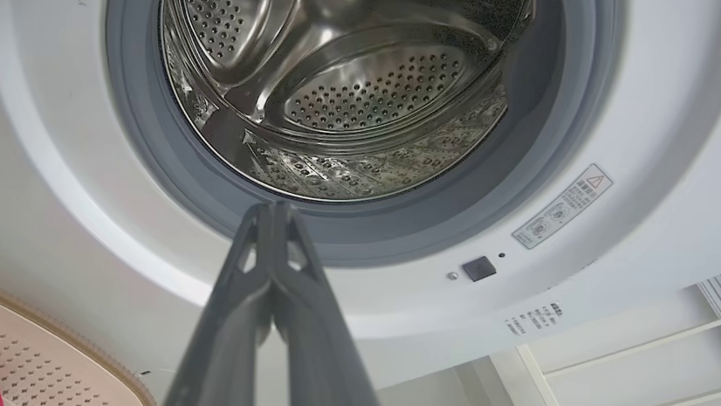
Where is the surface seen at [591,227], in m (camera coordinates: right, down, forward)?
(0.180, 0.019, 0.377)

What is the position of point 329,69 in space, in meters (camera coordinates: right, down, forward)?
(-0.050, -0.213, 0.683)

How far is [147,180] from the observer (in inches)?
13.69

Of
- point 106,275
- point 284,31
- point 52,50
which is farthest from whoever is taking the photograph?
point 284,31

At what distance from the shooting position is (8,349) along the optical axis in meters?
0.363

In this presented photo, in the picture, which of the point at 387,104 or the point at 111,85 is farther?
the point at 387,104

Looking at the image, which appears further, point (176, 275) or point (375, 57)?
point (375, 57)

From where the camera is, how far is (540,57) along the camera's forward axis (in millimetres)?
337

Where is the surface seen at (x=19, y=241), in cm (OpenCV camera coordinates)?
(-32.4, 3.8, 36.0)

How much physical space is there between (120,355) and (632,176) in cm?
53.0

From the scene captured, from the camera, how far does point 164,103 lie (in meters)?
0.344

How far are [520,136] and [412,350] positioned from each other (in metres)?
0.229

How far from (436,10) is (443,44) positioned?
5.5cm

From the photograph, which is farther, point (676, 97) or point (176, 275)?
point (176, 275)

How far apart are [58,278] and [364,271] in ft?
1.007

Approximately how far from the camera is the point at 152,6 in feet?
0.892

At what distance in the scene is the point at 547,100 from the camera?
12.91 inches

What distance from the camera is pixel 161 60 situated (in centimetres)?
36.3

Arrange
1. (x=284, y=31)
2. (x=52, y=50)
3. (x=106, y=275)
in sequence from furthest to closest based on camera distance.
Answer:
(x=284, y=31)
(x=106, y=275)
(x=52, y=50)

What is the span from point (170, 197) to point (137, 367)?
0.256 metres

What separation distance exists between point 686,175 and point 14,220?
0.540 m

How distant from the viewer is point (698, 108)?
0.313 m

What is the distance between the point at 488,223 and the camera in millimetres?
378
